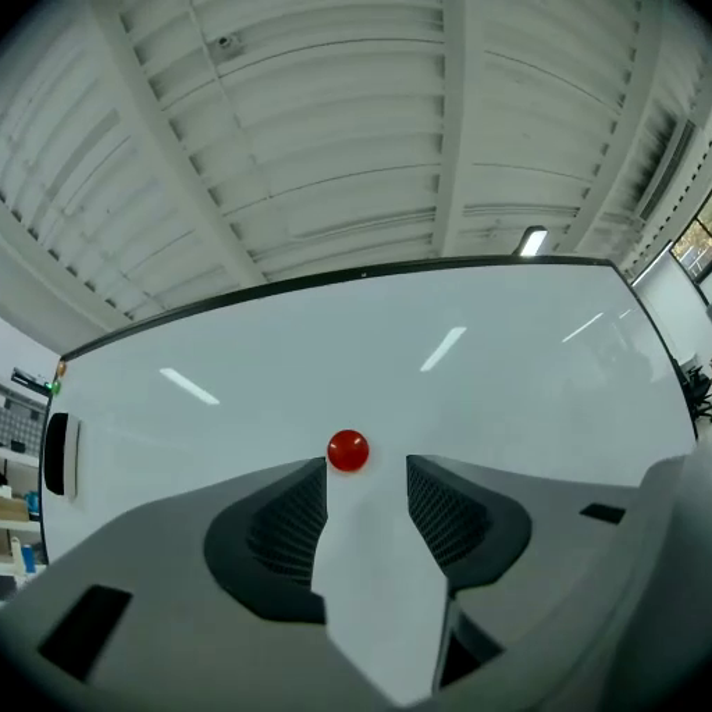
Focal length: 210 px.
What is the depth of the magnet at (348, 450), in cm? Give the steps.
True size ~ 3.0 cm
Endpoints: (348, 430), (348, 472)
Apparent size = 472 - 430 = 42 px
Depth = focal length * true size / apparent size = 210 * 3.0 / 42 = 15.0 cm
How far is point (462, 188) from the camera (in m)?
1.070
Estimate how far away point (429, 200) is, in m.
1.300
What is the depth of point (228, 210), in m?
1.045
